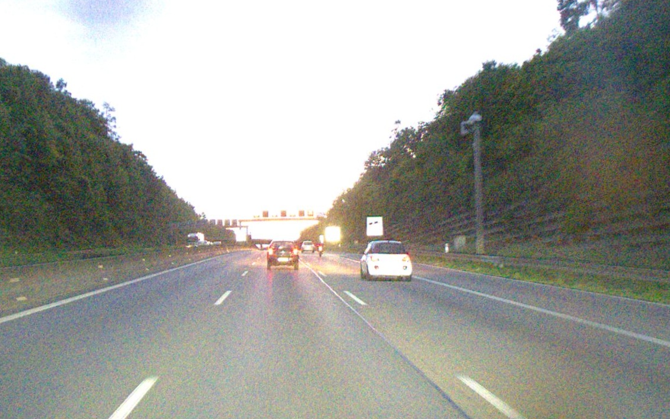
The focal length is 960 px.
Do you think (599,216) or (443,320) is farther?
(599,216)

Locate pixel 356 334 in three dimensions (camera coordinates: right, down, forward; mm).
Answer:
(334, 1908, 15307)

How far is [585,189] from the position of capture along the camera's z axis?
45040 millimetres

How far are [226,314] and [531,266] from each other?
89.4 ft

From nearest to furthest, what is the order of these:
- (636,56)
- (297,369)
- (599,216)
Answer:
1. (297,369)
2. (599,216)
3. (636,56)

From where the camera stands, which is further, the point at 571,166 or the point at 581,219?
the point at 571,166

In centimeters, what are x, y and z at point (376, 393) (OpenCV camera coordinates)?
(41, 176, 960)

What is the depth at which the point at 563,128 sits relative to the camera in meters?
53.9

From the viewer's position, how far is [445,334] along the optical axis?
15.4 metres

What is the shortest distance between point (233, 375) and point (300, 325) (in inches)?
242

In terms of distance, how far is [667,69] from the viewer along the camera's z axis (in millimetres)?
48609

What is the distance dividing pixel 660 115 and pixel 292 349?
30.6 m

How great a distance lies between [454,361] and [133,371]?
4.02m

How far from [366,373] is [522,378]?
5.71 ft

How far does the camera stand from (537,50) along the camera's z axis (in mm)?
80635

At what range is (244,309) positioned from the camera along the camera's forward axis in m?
20.3

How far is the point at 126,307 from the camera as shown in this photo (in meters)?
21.1

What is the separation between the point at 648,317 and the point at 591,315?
1.11 metres

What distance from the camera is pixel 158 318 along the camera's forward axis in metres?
18.3

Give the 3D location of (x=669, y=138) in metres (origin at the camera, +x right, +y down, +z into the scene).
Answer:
(13.09, -2.63, 38.15)

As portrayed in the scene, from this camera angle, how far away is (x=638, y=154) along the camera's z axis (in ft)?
136

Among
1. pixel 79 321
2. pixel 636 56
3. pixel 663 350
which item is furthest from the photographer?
pixel 636 56

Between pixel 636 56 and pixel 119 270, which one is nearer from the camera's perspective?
pixel 119 270
